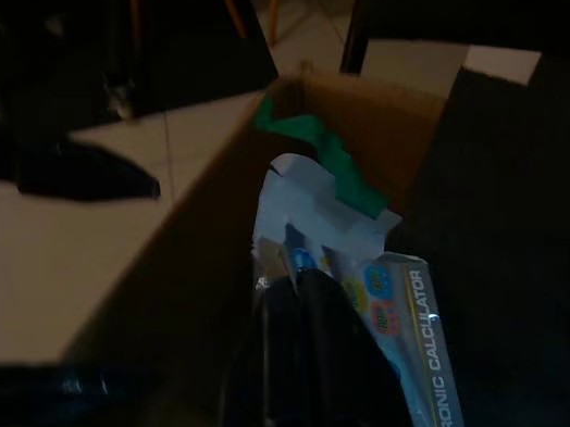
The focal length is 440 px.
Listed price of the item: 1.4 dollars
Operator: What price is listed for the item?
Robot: 1.4 dollars
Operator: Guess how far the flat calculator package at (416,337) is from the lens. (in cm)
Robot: 14.4
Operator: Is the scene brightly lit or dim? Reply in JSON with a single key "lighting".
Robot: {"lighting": "dim"}
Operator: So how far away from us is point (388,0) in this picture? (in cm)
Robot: 42.4
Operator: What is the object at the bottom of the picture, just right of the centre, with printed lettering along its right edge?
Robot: It is a package for an electronic calculator.
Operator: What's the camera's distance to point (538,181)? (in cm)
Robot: 28.0
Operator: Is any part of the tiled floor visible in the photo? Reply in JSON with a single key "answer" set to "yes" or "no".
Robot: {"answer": "yes"}
